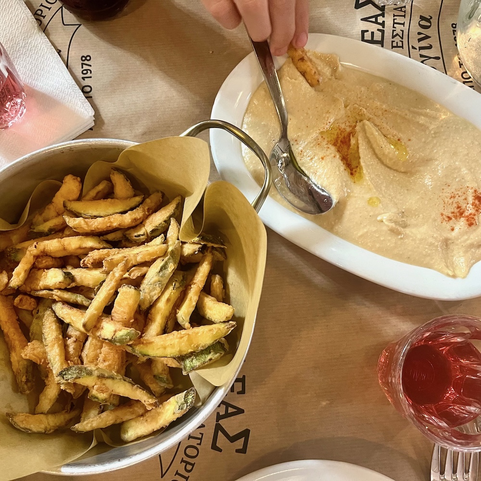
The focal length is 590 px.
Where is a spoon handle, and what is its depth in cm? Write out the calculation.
Location: (272, 81)
Endpoints: (249, 36), (286, 137)
Size in pixels = sqrt((286 - 249)**2 + (137 - 36)**2) = 108 px
Physical size ~ 8.8 cm
Distance from the camera = focal length * physical size / size in pixels = 590 * 8.8 / 108 = 48.1 cm
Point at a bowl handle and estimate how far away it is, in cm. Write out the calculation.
Location: (244, 141)
Endpoints: (208, 120), (270, 186)
Size in pixels = sqrt((270 - 208)**2 + (186 - 120)**2) = 91 px
Physical size ~ 6.2 cm
Distance from the camera = focal length * physical size / size in pixels = 590 * 6.2 / 91 = 40.2 cm
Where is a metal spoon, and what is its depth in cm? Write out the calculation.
Location: (284, 150)
Endpoints: (249, 36), (308, 212)
Size in pixels = sqrt((308 - 249)**2 + (212 - 36)**2) = 186 px
Physical size ~ 15.0 cm
Distance from the camera = focal length * physical size / size in pixels = 590 * 15.0 / 186 = 47.6 cm
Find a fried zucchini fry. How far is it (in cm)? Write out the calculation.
Location: (180, 341)
Endpoints: (128, 350), (236, 324)
Size in pixels = sqrt((236 - 128)**2 + (350 - 324)**2) = 111 px
Physical size ~ 6.9 cm
Distance from the camera = focal length * physical size / size in pixels = 590 * 6.9 / 111 = 36.7 cm
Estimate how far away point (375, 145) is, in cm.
48.9
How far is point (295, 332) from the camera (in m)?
0.47
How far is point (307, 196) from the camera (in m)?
0.47
